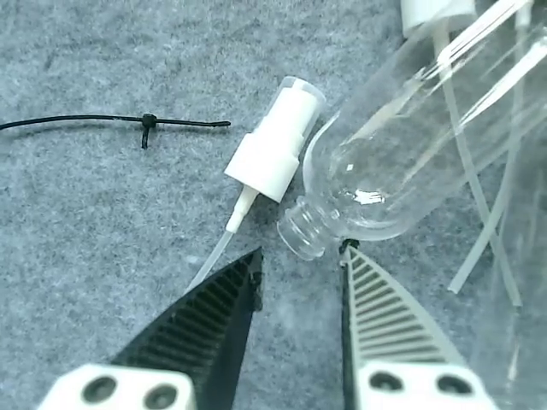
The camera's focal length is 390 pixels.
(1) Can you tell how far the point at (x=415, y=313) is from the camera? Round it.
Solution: 0.10 m.
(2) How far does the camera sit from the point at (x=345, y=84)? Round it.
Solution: 0.15 m.
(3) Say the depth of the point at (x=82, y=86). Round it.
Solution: 0.17 m.
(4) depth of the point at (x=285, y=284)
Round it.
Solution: 0.15 m.
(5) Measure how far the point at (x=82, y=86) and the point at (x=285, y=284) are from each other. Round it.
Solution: 0.12 m.
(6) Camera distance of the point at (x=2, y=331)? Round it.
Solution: 0.18 m.
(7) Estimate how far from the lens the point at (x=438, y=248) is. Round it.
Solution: 0.14 m.
